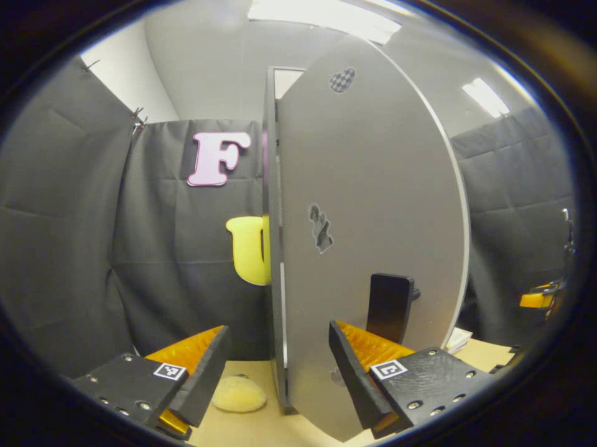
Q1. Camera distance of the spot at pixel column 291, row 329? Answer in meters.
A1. The depth is 0.286 m.

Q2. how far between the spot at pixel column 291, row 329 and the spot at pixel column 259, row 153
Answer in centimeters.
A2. Approximately 87.9 cm.

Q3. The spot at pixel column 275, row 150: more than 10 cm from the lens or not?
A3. Yes

